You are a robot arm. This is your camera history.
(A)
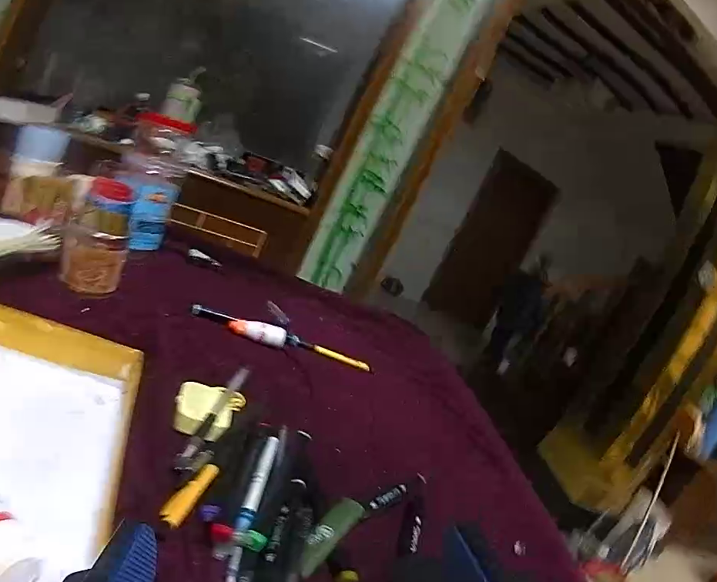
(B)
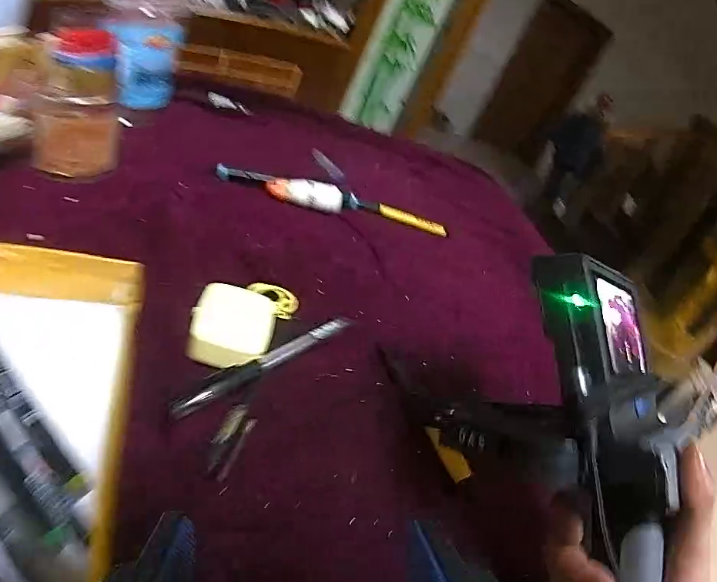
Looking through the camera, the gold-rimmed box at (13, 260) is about 23 cm away.
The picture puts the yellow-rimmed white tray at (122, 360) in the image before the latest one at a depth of 36 cm.
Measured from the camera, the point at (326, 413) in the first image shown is 52 cm away.
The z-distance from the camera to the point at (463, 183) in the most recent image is 78 cm.
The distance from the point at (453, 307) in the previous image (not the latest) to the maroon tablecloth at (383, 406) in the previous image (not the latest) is 475 cm.
